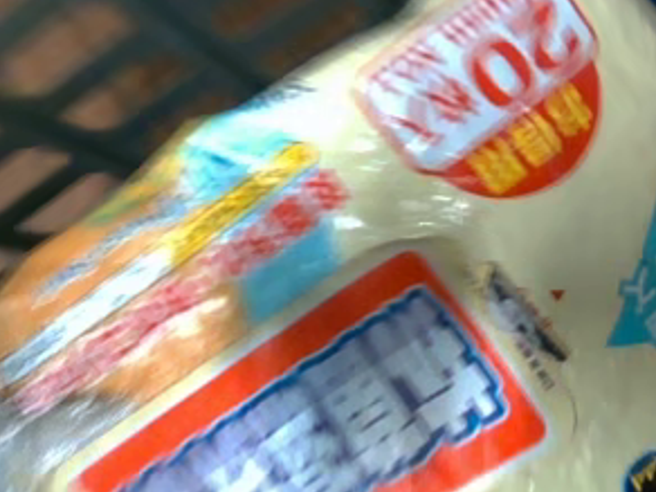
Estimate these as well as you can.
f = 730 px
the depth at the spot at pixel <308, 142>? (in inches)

Its depth is about 5.2 in.

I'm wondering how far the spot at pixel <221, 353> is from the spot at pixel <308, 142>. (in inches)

It comes to 1.7 in.

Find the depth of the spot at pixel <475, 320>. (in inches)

Roughly 5.1 in.

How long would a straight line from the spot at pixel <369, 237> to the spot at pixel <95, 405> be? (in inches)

Looks like 2.5 in.

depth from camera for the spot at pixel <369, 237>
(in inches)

Looks like 5.3 in.

